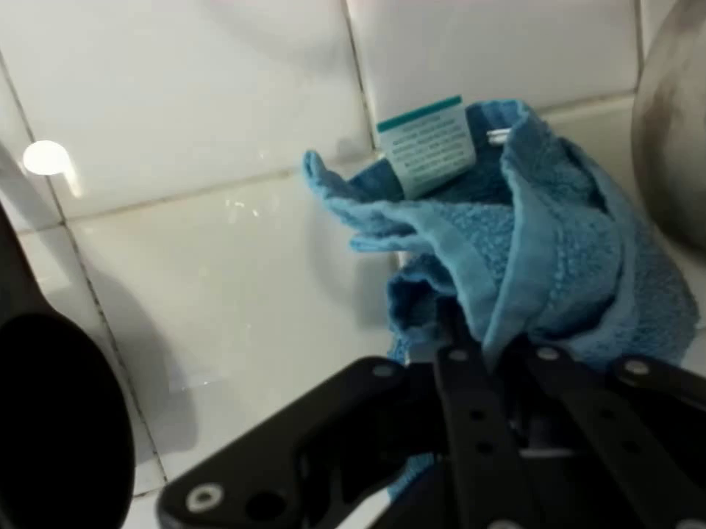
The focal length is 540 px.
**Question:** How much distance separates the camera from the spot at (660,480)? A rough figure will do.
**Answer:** 8 cm

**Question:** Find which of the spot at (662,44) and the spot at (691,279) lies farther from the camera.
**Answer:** the spot at (691,279)

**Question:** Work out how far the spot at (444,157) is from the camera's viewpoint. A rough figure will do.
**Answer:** 18 cm

